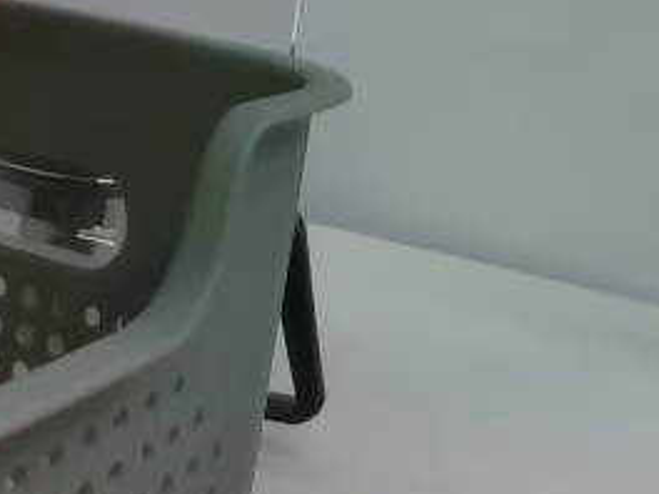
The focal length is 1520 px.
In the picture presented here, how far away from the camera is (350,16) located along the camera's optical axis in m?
0.929

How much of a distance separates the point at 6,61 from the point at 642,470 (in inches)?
13.84

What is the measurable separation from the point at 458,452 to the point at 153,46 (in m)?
0.309

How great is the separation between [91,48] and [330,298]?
44.3 centimetres

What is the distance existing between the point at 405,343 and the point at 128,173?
0.391 m

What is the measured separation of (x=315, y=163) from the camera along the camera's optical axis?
962mm

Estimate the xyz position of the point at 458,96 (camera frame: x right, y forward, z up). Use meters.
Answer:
(0.077, 0.910, 0.091)

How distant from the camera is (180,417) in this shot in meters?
0.298

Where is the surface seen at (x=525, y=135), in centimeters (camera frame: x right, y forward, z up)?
(11.6, 89.7, 6.6)

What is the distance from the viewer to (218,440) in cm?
31.8

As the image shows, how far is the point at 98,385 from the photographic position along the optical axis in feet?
0.812

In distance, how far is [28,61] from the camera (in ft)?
1.275

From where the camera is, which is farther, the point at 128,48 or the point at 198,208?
the point at 128,48

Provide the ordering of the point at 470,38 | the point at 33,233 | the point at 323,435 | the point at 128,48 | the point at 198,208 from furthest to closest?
the point at 470,38
the point at 323,435
the point at 33,233
the point at 128,48
the point at 198,208

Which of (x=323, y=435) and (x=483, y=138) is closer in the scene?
(x=323, y=435)

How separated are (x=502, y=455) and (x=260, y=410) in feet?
1.031

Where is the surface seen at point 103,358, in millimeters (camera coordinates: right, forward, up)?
(-37, 257, -18)

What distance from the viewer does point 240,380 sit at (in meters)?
0.322

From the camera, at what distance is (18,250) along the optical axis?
40.2cm

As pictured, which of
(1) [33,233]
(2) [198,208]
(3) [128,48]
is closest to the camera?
(2) [198,208]

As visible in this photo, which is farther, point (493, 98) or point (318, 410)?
point (493, 98)

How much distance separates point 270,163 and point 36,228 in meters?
0.272

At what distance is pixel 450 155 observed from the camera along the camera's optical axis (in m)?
0.920
